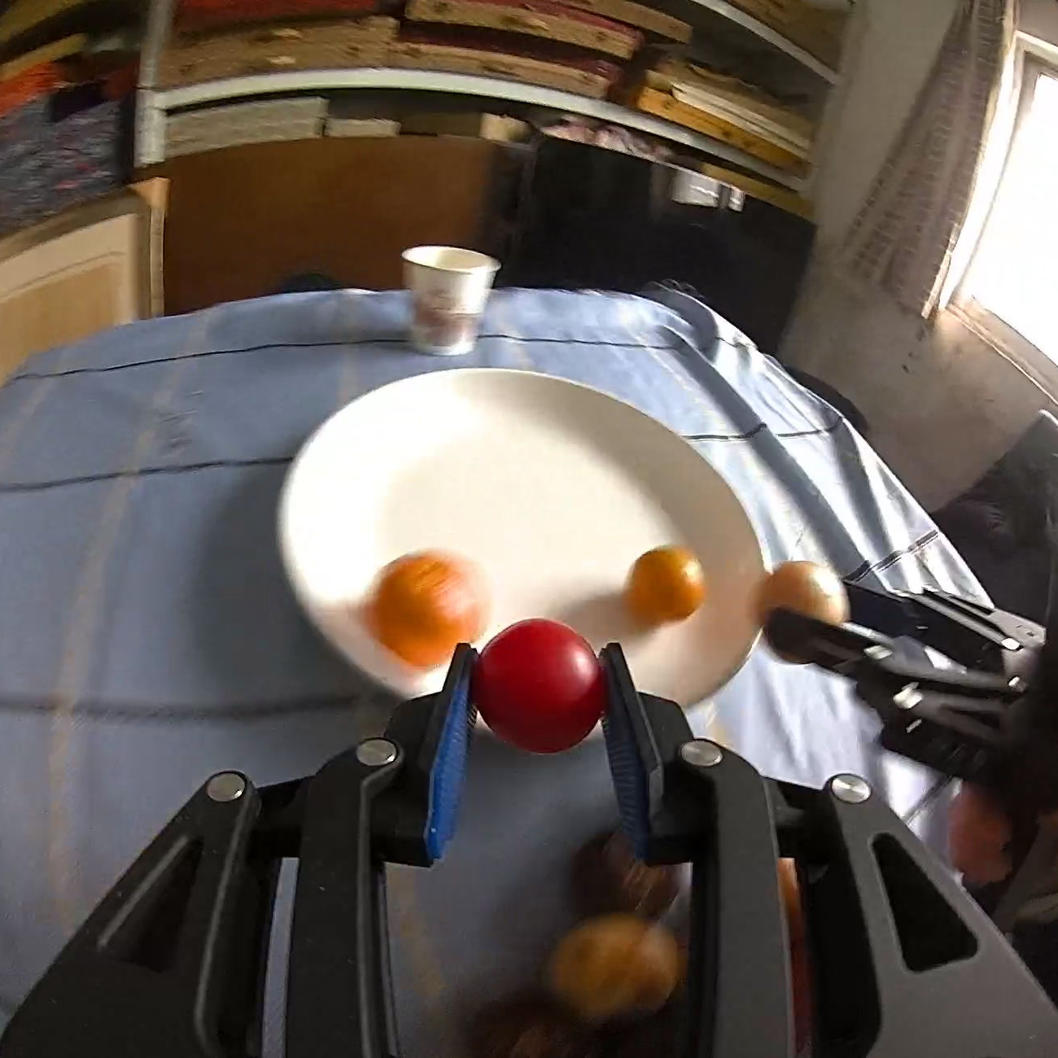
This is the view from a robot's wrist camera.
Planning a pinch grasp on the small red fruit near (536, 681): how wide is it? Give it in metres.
0.030 m
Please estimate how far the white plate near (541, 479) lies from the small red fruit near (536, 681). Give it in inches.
8.6 in
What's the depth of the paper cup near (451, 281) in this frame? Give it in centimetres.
35.6 cm
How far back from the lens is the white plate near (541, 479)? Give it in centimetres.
31.2 cm
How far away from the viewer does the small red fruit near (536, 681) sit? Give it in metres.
0.103 m
